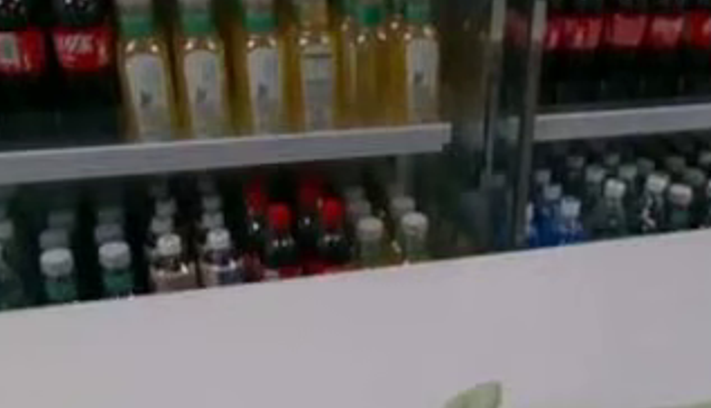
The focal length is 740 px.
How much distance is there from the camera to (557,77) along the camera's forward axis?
1113mm

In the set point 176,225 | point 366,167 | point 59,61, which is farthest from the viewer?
point 366,167

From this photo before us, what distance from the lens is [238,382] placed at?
0.413 meters

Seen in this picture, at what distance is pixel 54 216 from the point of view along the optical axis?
1.117 m

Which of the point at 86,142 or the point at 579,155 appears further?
the point at 579,155

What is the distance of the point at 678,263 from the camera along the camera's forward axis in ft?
1.771

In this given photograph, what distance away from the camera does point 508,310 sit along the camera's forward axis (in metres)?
0.478

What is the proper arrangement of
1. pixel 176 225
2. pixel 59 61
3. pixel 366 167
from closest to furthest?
pixel 59 61 < pixel 176 225 < pixel 366 167

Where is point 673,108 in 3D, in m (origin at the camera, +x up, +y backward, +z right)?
(0.150, -1.141, 0.502)

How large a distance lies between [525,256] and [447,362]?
5.88 inches

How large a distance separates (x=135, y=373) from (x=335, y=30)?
69.5 centimetres

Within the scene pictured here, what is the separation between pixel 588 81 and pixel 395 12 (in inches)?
12.76

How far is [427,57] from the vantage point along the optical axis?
3.408 feet

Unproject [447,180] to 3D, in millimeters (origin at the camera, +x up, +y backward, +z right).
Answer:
(34, -1135, 143)

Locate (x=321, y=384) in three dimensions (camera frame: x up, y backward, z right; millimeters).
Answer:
(-101, -410, -18)

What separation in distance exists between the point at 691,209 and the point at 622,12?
1.247ft

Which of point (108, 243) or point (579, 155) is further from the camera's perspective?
point (579, 155)

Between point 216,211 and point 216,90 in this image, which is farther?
point 216,211

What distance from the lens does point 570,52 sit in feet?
3.607

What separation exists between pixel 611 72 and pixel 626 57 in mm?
32

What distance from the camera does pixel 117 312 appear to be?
476mm

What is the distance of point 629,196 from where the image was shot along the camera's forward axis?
48.27 inches

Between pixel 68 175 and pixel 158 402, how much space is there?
62.8 centimetres
